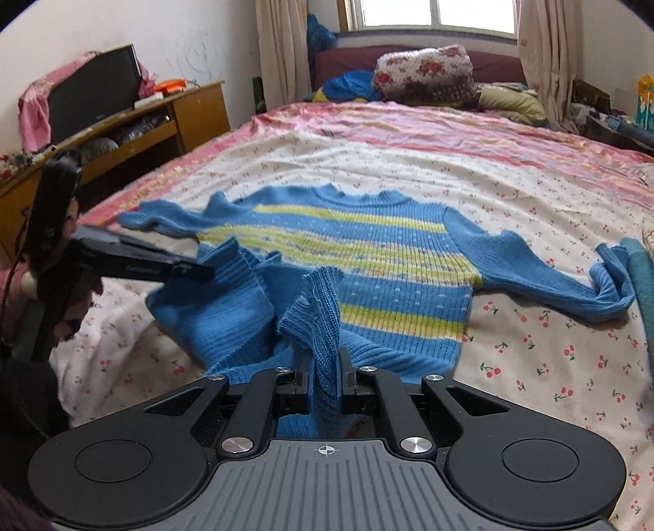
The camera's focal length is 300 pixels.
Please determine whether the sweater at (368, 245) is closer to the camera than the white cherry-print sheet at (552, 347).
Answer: no
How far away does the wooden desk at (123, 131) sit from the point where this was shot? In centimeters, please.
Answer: 104.7 centimeters
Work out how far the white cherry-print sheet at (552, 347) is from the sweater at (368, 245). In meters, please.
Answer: 0.236 meters
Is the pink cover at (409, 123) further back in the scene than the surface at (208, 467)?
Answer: yes
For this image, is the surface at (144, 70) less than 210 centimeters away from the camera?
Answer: yes
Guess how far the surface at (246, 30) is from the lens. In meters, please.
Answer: 1.857 meters
